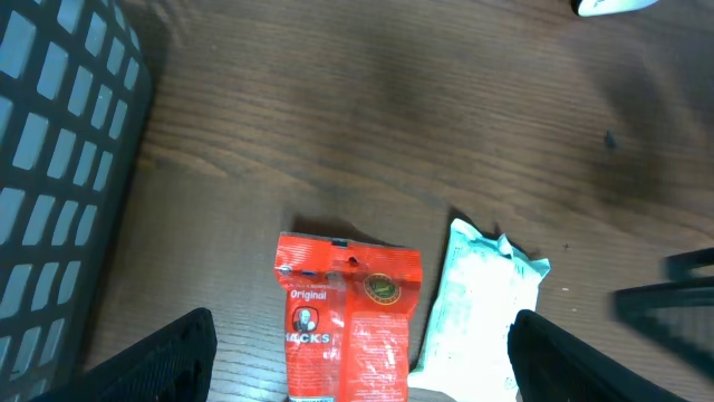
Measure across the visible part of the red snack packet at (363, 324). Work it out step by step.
Real size ≈ 8.7 cm
Opposite edges: (286, 316), (408, 330)
Size in pixels = √((408 - 286)² + (330 - 316)²) = 123 px
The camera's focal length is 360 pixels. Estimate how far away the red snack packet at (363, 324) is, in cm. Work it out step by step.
Depth = focal length × real size / size in pixels = 360 × 8.7 / 123 = 25.5 cm
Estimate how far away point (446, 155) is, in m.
0.31
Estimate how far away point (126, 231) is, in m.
0.28
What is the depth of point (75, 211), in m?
0.22
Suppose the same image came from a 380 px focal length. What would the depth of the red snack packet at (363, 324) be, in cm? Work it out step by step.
Depth = focal length × real size / size in pixels = 380 × 8.7 / 123 = 26.9 cm
